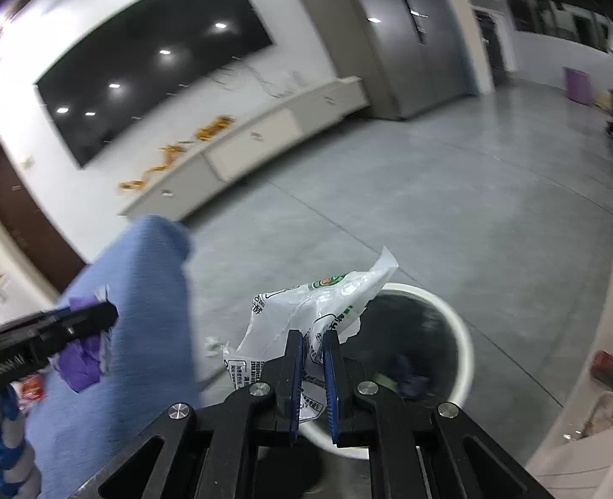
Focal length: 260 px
Q1. does the surface at (141, 189) sit closer to the lens than the surface at (144, 384) does
A1. No.

Q2. Which is farther out, the surface at (455, 82) or the surface at (368, 176)?
A2. The surface at (455, 82).

Q3. Is it the surface at (341, 372) or the surface at (348, 137) that's farther from the camera?
A3. The surface at (348, 137).

